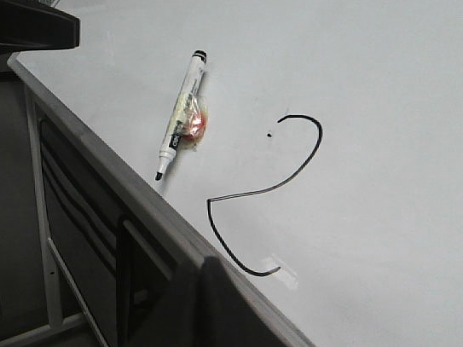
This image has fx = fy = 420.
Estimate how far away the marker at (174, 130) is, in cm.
40.5
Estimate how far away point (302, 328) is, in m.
0.253
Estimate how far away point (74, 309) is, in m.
1.268
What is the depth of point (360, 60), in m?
0.316
